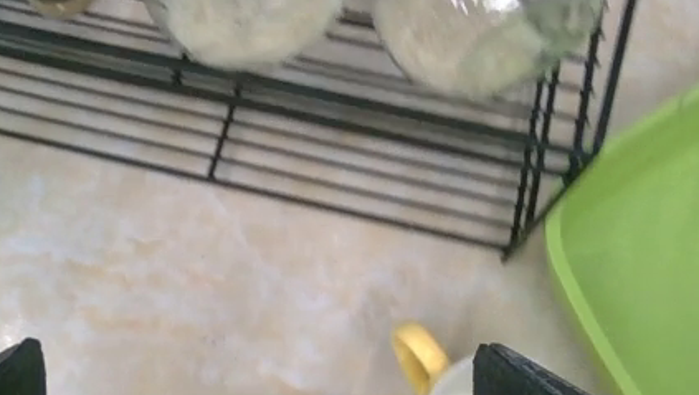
Find the depth of pixel column 341, row 113.
a) 53.4 centimetres b) 82.4 centimetres
a
Would you say pixel column 177, row 324 is behind pixel column 613, row 356, depth-wise, from the camera's view?
a) Yes b) No
a
What's the length of the vector from pixel column 174, row 205 to pixel column 177, row 324?
a) 8.6 centimetres b) 13.9 centimetres
a
Depth comparison between pixel column 174, row 205 and pixel column 603, row 352: which is farther?
a) pixel column 603, row 352 b) pixel column 174, row 205
b
how far away is pixel column 332, row 319 from the camera in this shot
a) 47.9 centimetres b) 28.4 centimetres c) 80.9 centimetres
a
Camera-to-pixel column 691, row 177 range?
a) 30.6 centimetres b) 52.6 centimetres c) 90.3 centimetres d) 17.8 centimetres
b
